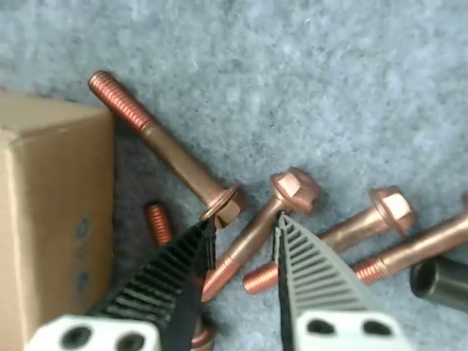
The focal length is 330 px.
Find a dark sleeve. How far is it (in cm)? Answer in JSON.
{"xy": [439, 281], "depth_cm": 12.0}
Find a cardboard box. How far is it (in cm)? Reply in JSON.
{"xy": [51, 220], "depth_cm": 10.0}
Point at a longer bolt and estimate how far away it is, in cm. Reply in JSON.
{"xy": [157, 142], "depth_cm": 12.3}
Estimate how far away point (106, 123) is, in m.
0.12
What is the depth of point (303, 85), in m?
0.12
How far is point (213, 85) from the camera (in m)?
0.12
